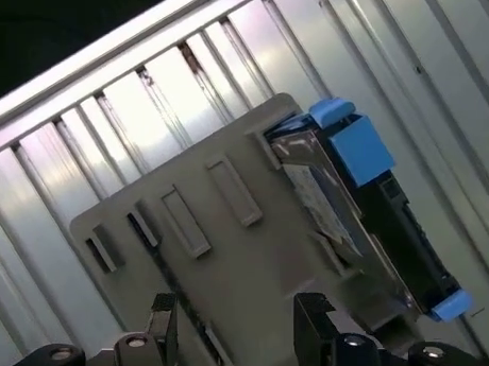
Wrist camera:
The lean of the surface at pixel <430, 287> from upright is 89°.
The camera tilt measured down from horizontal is 83°.
